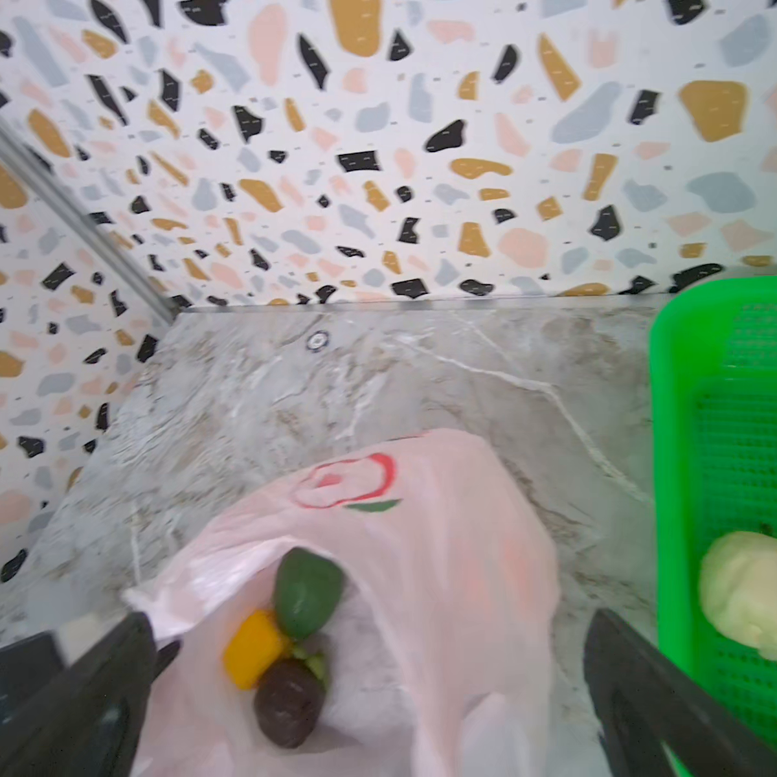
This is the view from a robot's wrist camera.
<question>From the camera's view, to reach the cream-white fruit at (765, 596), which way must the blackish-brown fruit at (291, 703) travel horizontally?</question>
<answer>right</answer>
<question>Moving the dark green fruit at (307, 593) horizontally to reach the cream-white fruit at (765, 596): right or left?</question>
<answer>right</answer>
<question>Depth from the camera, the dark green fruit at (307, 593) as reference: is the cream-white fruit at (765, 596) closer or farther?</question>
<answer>closer</answer>
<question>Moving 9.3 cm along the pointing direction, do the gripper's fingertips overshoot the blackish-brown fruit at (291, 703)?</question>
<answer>No</answer>
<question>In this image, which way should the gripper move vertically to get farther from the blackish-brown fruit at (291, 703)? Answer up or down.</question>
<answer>up</answer>
